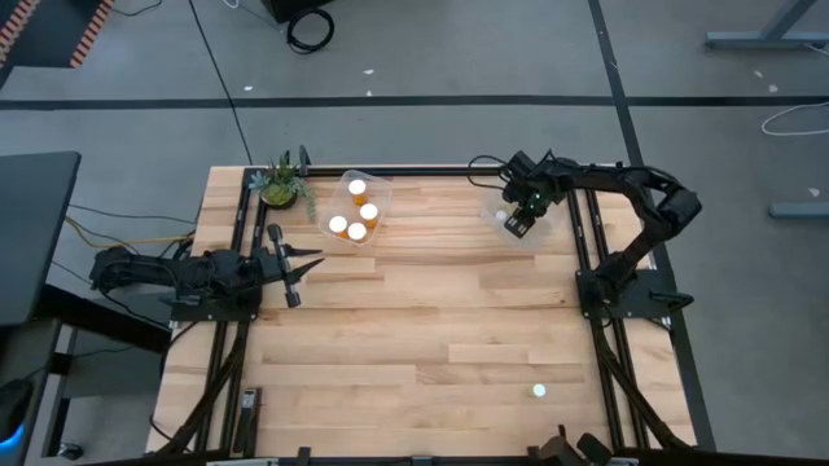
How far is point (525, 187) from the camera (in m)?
1.027
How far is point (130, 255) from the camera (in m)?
0.861
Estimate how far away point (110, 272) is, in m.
0.862
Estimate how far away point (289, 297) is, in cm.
85.3
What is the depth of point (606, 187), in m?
0.771
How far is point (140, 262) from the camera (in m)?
0.857
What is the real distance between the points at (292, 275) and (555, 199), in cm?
59.7
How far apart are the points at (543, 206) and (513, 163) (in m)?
0.128
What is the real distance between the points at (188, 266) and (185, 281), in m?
0.034
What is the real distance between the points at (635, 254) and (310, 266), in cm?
66.8
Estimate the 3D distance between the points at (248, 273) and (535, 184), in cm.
63.9
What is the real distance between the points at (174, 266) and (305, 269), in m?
0.270
